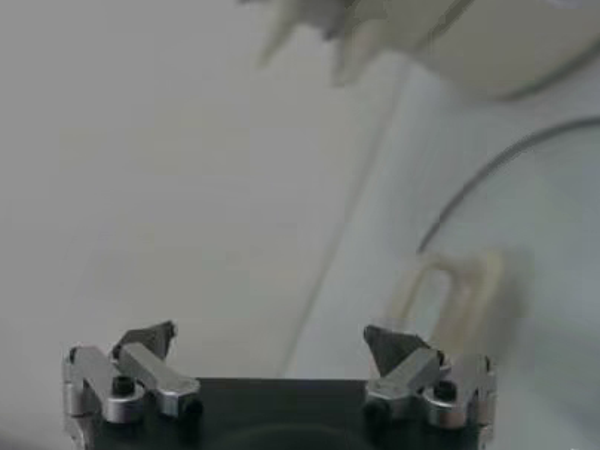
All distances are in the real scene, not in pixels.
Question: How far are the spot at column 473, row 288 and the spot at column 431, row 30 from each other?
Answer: The real-world distance between the spot at column 473, row 288 and the spot at column 431, row 30 is approximately 0.162 metres.

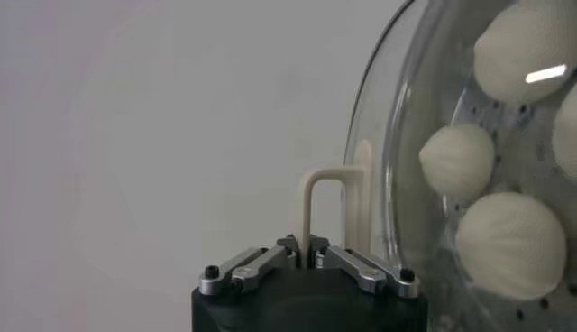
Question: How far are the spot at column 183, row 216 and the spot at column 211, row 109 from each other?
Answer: The real-world distance between the spot at column 183, row 216 and the spot at column 211, row 109 is approximately 0.195 metres.

